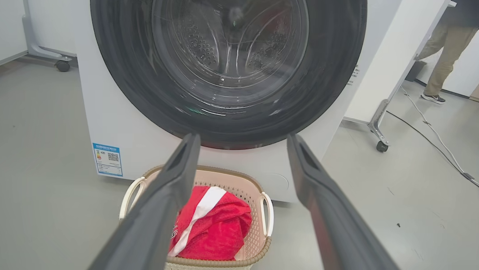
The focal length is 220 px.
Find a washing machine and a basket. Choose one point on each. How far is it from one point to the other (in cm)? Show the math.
Washing machine: pixel (220, 28), depth ≈ 44.6 cm
Basket: pixel (232, 180), depth ≈ 54.4 cm
Offset in the image plane ≈ 33.7 cm
Depth offset = 54.4 − 44.6 = 9.8 cm
Total distance = √(offset in the image plane² + depth offset²) = √(33.7² + 9.8²) = 35.1 cm
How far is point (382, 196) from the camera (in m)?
0.810
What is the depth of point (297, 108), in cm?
45.2
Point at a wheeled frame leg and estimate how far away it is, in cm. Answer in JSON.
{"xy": [383, 144], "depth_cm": 106.8}
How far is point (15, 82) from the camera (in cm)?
80.5
